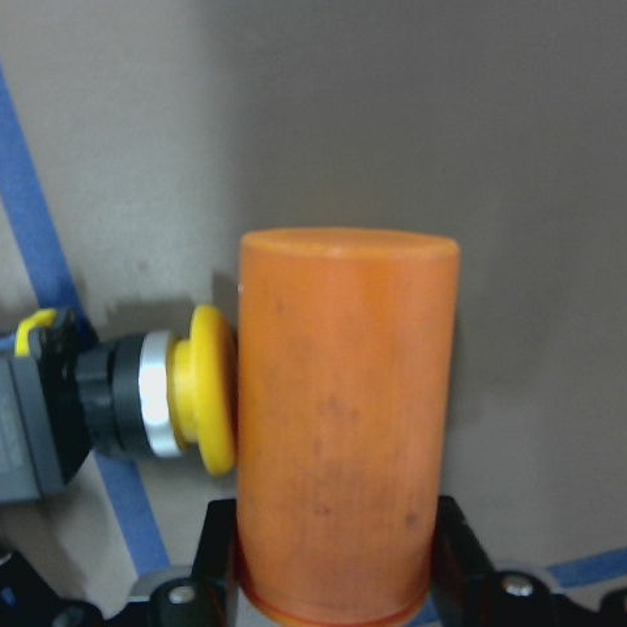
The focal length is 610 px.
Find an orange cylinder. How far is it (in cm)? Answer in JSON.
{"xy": [349, 307], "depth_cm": 11.2}
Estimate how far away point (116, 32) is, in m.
0.174
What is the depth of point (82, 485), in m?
0.209
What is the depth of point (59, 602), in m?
0.106
